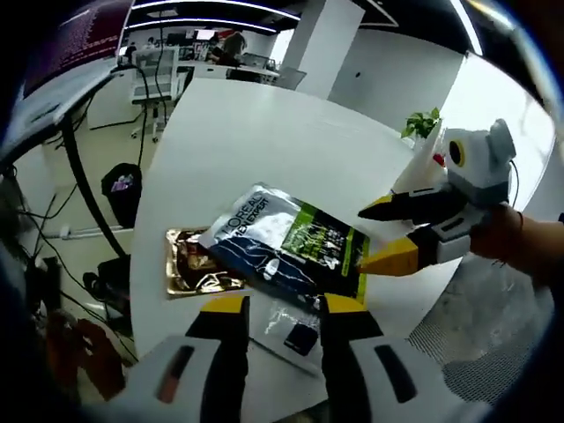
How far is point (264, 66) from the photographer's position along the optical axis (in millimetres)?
2802

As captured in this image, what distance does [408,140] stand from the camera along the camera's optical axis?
48.38 inches

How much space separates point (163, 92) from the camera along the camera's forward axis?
115.8 centimetres

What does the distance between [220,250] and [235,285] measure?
0.109ft

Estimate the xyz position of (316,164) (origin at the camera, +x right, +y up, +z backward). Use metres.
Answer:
(0.055, 0.083, -0.317)

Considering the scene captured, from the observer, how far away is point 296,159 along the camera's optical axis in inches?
12.15

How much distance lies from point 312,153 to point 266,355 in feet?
1.073

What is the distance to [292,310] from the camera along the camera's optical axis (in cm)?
13.5

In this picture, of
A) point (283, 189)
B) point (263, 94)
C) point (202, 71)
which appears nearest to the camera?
point (283, 189)

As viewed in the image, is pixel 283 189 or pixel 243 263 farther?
pixel 283 189

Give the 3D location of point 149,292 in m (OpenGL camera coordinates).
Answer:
(-0.105, -0.062, -0.106)

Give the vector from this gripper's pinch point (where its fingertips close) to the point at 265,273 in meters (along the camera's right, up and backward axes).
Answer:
(-0.014, -0.001, -0.024)

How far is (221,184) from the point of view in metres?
0.211

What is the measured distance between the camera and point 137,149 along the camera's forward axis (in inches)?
51.74

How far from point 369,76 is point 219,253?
3.889 m

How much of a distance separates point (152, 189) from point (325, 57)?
3236 mm

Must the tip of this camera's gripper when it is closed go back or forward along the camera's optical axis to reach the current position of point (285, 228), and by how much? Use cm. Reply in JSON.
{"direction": "forward", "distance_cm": 6.7}

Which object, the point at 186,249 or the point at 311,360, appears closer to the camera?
the point at 311,360

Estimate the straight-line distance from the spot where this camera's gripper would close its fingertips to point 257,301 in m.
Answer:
0.029

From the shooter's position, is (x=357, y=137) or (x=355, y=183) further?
(x=357, y=137)

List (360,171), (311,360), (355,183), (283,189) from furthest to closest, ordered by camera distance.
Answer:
1. (360,171)
2. (355,183)
3. (283,189)
4. (311,360)

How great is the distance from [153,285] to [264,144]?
27.6 cm

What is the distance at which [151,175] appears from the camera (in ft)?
0.607

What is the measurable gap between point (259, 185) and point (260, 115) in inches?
11.31

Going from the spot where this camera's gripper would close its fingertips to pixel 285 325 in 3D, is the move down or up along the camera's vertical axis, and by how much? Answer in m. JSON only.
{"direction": "down", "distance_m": 0.037}

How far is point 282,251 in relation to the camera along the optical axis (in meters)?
0.170

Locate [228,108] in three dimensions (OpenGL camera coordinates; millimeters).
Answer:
(-146, 264, -411)
